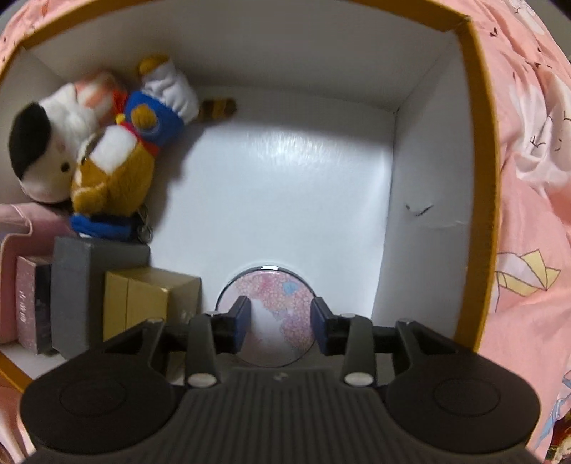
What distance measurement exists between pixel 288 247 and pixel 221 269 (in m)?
0.05

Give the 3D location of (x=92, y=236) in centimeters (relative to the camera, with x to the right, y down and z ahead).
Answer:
(-12.2, -0.2, 14.2)

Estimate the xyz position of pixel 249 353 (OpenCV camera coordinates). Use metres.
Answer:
(-0.020, 0.074, 0.163)

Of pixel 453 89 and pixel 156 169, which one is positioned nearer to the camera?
pixel 453 89

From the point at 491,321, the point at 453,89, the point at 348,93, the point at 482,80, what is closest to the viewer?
the point at 482,80

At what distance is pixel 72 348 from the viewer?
11.0 centimetres

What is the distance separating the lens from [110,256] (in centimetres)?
13.3

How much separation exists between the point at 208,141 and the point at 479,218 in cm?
17.4

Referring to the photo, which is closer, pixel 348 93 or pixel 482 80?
pixel 482 80

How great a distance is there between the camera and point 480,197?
0.251 feet

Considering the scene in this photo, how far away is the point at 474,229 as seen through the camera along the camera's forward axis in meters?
0.08

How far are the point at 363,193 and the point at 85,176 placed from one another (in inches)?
7.23

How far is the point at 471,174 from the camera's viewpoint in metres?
0.08

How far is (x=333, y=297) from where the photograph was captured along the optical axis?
17.6 cm

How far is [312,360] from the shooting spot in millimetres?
167

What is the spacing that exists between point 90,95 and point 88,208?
0.310 ft

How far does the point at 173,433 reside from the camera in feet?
0.12

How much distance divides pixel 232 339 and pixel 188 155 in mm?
140

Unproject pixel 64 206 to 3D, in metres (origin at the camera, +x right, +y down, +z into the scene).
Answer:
(-0.182, -0.028, 0.168)

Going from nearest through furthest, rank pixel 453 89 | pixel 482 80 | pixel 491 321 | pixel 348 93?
pixel 482 80
pixel 453 89
pixel 491 321
pixel 348 93

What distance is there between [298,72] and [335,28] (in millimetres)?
53

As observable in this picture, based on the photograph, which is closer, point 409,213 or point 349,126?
point 409,213

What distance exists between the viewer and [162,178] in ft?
0.59
